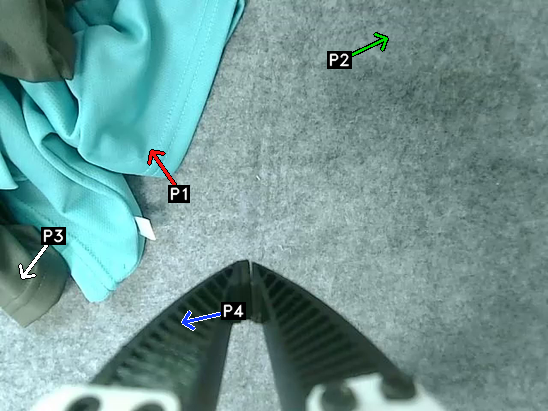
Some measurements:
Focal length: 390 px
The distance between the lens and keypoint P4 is 10 cm.
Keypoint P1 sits 21 cm from the camera.
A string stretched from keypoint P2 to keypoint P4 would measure 18 cm.
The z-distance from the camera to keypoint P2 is 20 cm.
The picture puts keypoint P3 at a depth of 21 cm.
